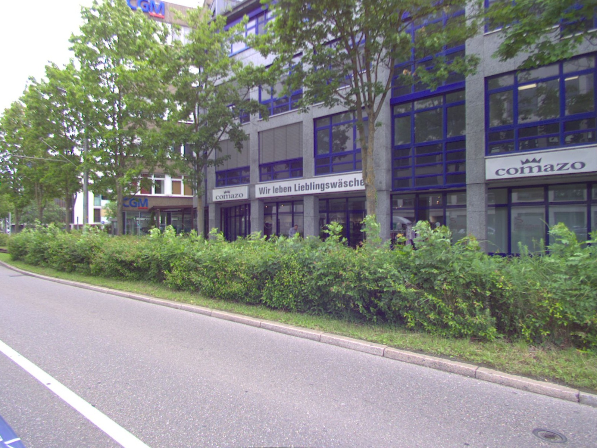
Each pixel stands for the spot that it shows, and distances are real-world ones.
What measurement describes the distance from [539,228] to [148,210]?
92.0 ft

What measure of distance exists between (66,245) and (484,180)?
1488cm

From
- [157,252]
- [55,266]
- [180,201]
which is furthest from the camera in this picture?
[180,201]

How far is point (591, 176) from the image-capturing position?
14007 mm

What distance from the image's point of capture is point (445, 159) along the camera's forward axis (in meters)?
15.1

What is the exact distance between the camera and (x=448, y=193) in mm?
17159

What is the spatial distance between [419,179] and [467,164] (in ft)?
6.21

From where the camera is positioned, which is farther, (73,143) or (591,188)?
(73,143)

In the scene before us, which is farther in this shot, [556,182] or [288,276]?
[556,182]

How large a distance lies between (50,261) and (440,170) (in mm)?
15354

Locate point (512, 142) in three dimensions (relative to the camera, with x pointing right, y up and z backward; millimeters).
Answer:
(7389, 2743, -13333)

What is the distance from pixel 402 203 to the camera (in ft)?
73.0

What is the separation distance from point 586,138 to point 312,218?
10556 mm

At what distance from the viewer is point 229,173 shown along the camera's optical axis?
21980 mm

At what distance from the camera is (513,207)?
15526 millimetres

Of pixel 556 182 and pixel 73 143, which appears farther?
pixel 73 143

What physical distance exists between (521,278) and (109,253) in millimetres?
9994

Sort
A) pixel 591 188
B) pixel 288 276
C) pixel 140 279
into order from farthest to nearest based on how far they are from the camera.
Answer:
pixel 591 188, pixel 140 279, pixel 288 276

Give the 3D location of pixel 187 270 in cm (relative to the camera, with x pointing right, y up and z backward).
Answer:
(-257, -104, -850)

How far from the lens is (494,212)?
16272mm

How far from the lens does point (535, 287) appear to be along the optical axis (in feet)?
14.9

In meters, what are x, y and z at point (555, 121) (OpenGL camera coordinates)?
(8.30, 3.23, -12.54)

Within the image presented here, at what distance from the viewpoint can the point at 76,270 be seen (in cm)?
1136
